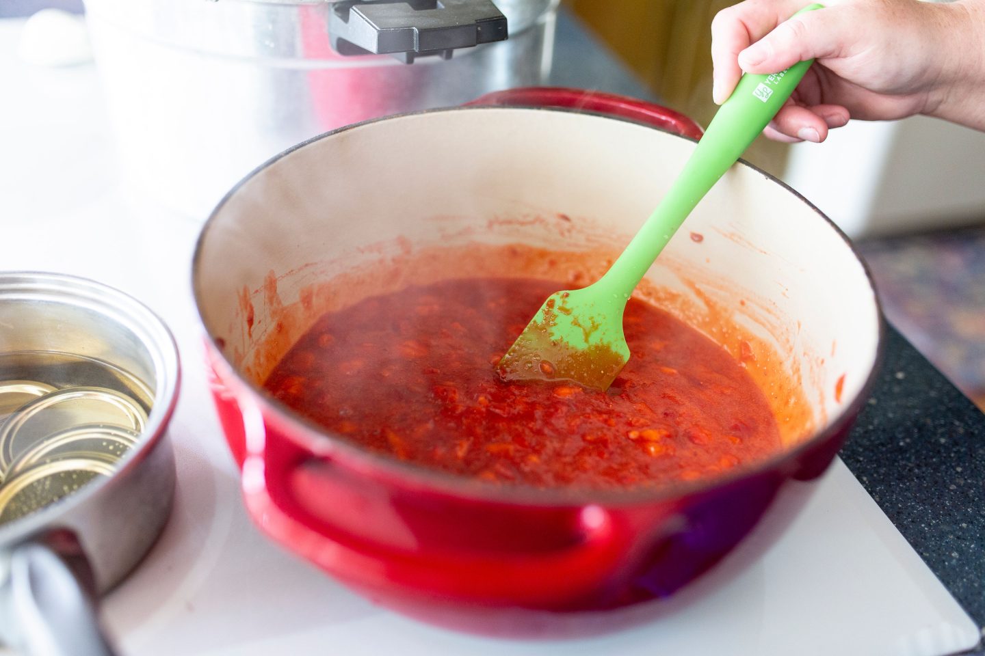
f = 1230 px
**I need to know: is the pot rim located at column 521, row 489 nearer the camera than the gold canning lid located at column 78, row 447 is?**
Yes

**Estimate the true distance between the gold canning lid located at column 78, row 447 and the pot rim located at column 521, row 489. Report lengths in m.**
Just about 0.254 metres.

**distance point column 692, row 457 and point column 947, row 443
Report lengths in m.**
0.156 metres

